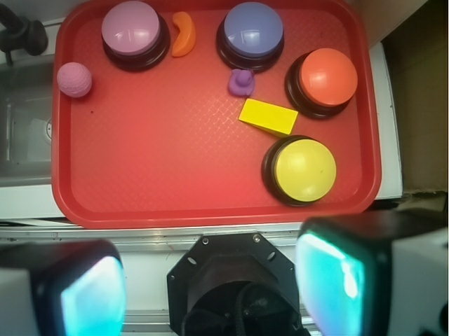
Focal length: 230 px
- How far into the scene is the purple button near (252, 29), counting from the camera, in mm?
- approximately 263 millimeters
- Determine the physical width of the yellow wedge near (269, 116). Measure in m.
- approximately 0.033 meters
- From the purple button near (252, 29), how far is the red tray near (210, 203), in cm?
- approximately 21.3 centimeters
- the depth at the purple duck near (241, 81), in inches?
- approximately 10.7 inches
